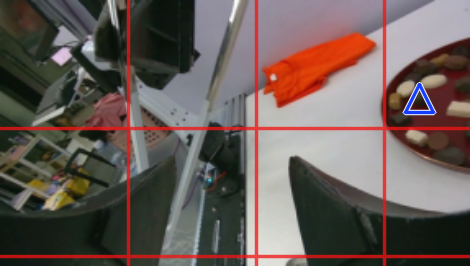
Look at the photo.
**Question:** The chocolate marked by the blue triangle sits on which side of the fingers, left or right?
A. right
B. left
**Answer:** A. right

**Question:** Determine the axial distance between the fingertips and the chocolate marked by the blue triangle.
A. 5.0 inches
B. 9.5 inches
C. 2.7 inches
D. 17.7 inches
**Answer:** B. 9.5 inches

